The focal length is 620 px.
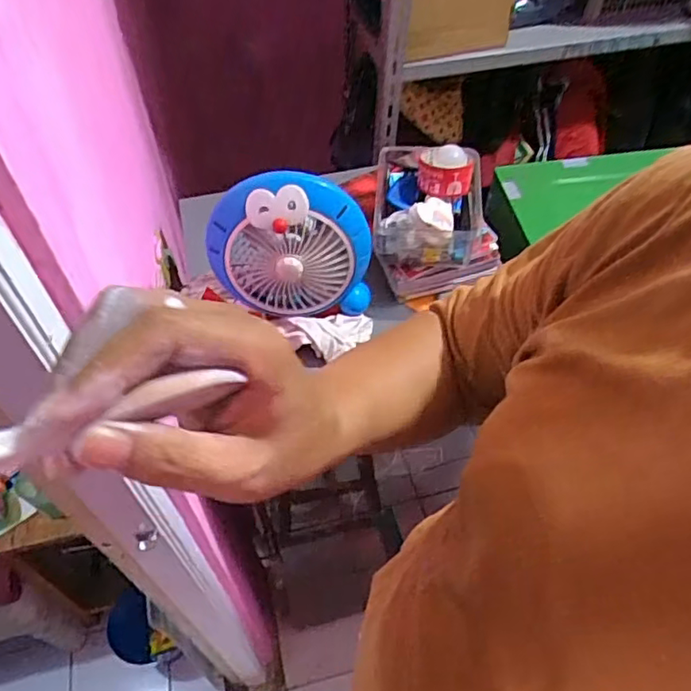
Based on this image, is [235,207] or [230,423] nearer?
[230,423]

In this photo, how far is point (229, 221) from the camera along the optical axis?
0.865 meters

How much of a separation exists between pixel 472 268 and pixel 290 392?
2.772ft

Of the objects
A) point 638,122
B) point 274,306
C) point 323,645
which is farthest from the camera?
point 323,645

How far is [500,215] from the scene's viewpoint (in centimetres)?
121.0

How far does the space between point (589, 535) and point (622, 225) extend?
0.156m

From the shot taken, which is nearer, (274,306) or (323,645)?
(274,306)

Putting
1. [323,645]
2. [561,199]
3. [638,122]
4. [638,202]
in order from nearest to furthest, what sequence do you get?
[638,202] → [561,199] → [638,122] → [323,645]

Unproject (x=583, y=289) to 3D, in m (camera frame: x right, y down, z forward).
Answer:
(0.123, -0.029, 0.319)

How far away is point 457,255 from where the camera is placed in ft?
3.256

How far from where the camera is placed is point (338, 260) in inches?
35.73

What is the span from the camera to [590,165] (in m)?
1.227

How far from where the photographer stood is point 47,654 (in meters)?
2.015

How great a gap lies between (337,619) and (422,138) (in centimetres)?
154.6

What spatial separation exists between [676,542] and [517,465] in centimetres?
8.2

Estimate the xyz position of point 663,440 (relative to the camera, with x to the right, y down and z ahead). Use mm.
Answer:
(128, 38, 248)

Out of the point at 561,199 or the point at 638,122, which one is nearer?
the point at 561,199

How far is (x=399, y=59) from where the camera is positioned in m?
1.244

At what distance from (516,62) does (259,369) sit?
1.383 metres

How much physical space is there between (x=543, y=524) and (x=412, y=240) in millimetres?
706

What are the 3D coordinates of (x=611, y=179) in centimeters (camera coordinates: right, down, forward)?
(53.8, -33.6, 124.2)

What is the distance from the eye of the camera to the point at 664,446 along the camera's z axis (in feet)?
0.810

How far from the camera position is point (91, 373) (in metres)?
0.202
